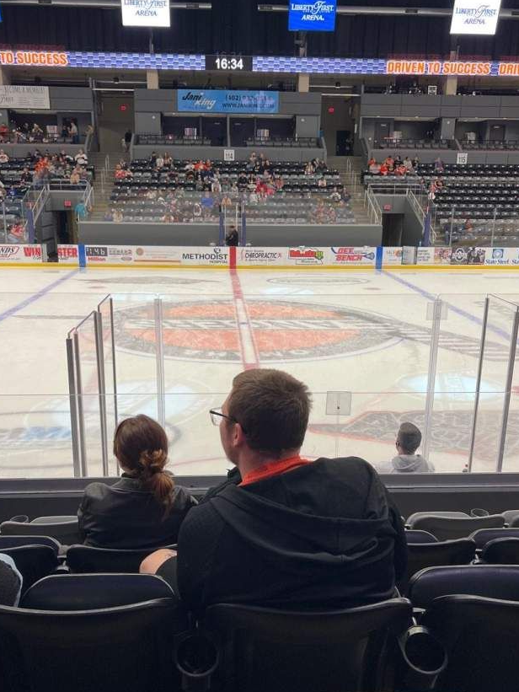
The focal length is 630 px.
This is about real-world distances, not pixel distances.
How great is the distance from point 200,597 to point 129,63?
31014 millimetres

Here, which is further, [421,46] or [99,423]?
[421,46]

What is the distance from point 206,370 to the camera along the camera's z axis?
8307 millimetres

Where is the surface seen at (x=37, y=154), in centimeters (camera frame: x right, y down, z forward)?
(-973, -835, 2799)

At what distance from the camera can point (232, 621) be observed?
138cm

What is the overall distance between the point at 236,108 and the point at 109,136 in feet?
24.2

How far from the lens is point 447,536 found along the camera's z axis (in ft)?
10.0

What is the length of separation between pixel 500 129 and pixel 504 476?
3269cm

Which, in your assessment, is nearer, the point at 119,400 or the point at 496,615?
the point at 496,615

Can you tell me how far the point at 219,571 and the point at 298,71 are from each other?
30.7 m

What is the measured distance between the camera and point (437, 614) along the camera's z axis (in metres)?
1.52

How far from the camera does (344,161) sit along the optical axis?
31868mm

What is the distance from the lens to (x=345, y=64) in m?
29.3

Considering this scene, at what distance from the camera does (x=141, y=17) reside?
84.0 ft

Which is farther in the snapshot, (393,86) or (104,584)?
(393,86)

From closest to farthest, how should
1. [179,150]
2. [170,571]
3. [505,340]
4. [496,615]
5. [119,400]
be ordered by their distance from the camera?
[496,615] → [170,571] → [119,400] → [505,340] → [179,150]

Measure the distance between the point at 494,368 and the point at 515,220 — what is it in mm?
15343

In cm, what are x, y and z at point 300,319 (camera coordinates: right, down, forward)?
(77, -50, 1187)

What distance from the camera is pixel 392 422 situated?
4.54m

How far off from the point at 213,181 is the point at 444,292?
469 inches

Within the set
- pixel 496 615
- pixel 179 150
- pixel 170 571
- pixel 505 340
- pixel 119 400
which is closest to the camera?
pixel 496 615

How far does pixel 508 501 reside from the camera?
389cm

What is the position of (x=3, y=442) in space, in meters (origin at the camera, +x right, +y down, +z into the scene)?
(-1.77, 0.67, 4.32)
